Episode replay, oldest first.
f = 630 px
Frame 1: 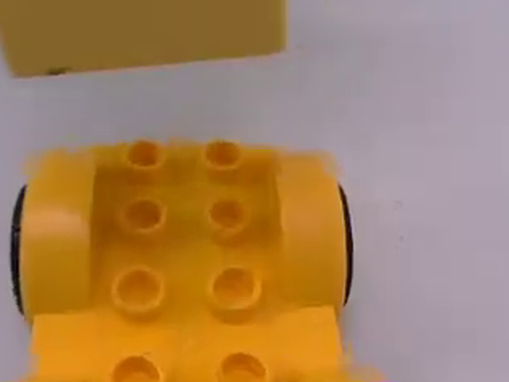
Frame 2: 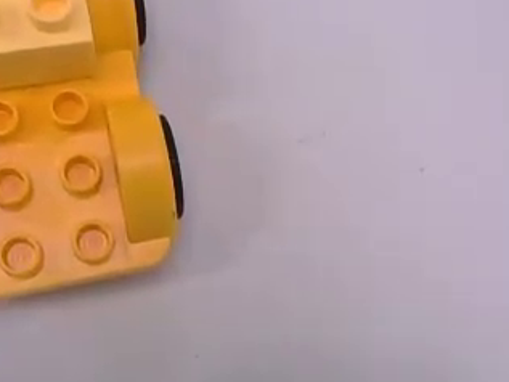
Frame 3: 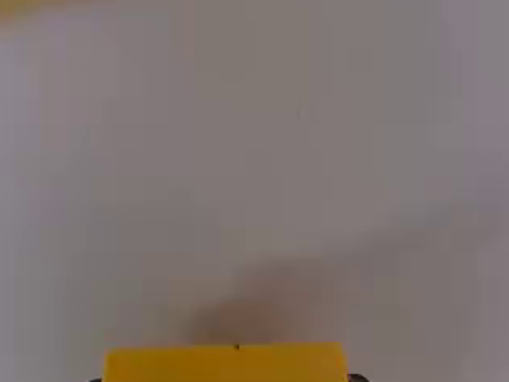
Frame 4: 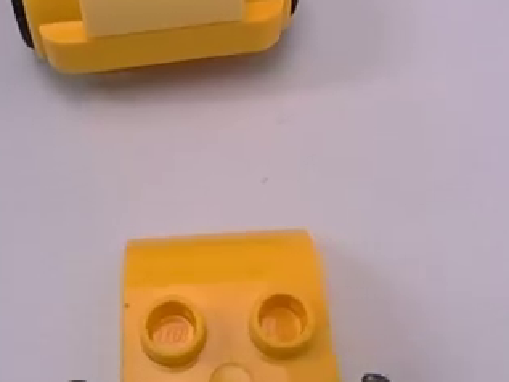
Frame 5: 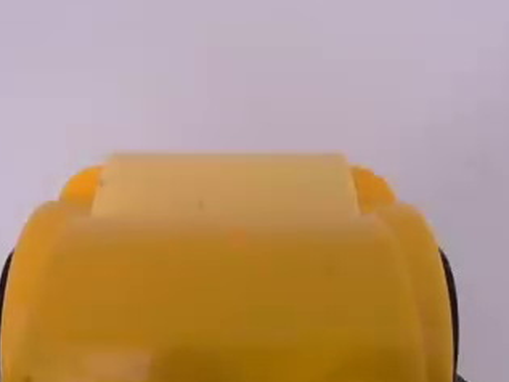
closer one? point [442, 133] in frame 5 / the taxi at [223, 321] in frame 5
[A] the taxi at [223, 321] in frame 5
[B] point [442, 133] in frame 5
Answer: A
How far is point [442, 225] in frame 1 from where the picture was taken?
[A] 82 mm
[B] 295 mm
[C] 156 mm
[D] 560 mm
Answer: C
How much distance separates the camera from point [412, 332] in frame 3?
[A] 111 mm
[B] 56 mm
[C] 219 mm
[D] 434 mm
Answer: A
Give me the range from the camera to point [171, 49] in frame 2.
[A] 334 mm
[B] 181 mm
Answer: B
